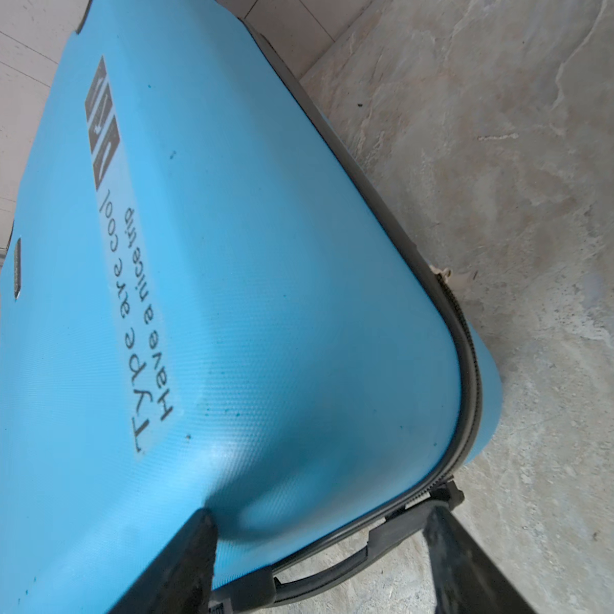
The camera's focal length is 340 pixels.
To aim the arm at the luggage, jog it 0.016 m left and 0.040 m up.
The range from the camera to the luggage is 0.090 m.
